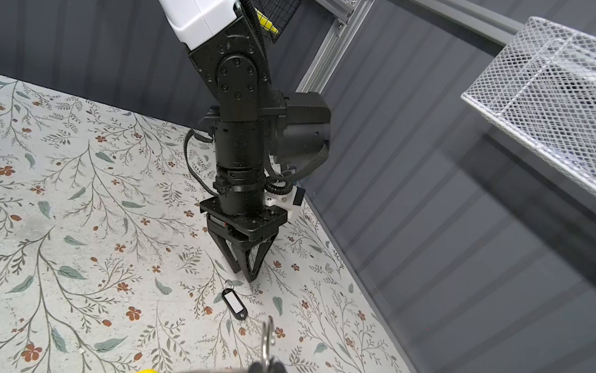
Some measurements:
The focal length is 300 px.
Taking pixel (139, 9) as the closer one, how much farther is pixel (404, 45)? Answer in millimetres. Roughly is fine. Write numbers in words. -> Ninety-seven millimetres.
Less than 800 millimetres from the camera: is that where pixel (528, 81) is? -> Yes.
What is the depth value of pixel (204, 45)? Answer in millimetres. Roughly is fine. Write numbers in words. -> Two hundred fifty-three millimetres.
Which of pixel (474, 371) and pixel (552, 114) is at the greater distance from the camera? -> Pixel (474, 371).
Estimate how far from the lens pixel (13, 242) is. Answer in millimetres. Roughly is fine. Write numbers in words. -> Three hundred four millimetres.
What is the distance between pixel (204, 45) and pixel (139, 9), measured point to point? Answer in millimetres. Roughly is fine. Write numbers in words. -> Four hundred sixty-two millimetres.
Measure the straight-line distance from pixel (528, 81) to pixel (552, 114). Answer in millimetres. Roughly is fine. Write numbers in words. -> Forty-eight millimetres.
